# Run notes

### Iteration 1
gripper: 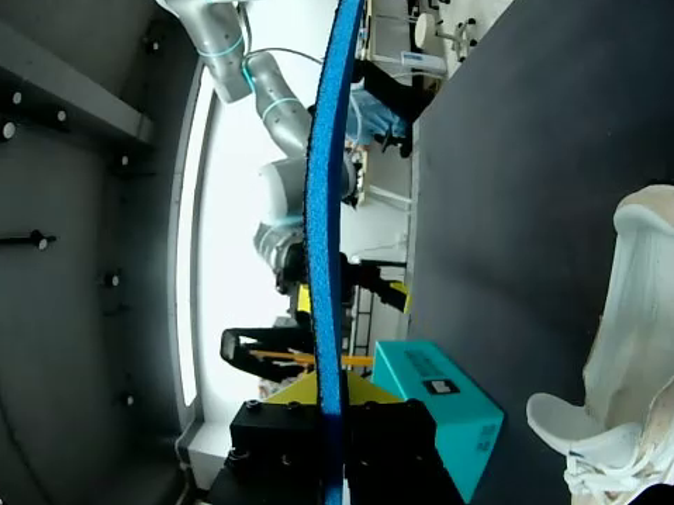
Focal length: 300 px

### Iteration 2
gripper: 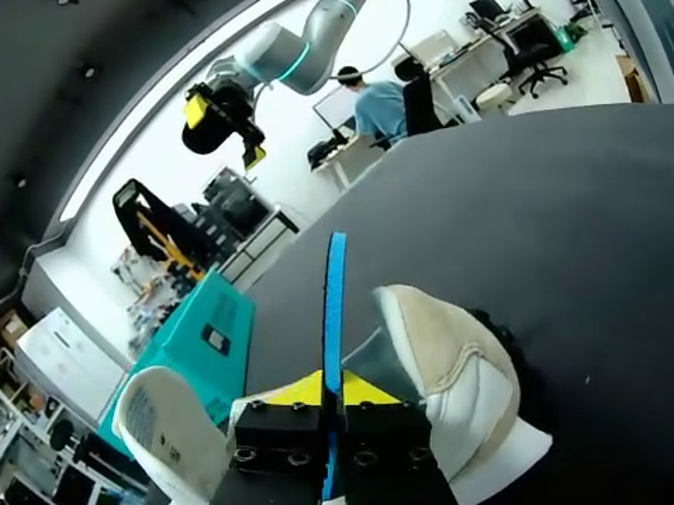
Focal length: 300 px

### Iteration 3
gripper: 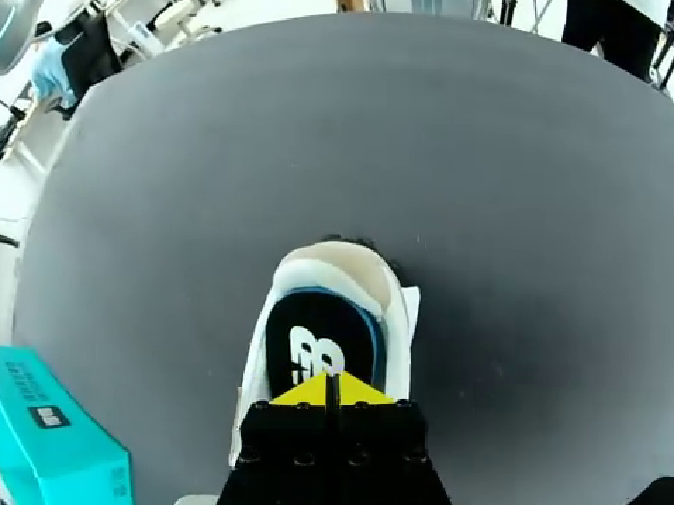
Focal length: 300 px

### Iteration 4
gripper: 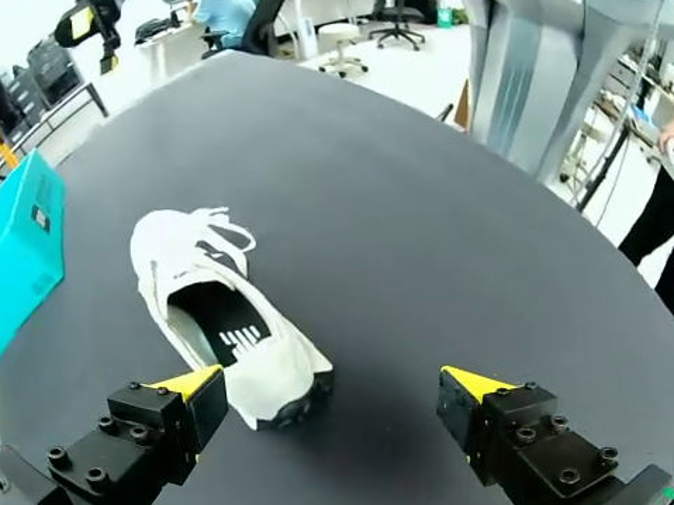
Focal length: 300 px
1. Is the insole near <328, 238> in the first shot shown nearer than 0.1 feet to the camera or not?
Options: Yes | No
No
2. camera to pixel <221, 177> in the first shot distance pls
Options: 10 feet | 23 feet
10 feet
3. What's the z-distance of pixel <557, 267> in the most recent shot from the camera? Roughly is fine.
1 foot
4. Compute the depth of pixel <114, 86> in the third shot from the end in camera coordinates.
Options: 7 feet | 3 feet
7 feet
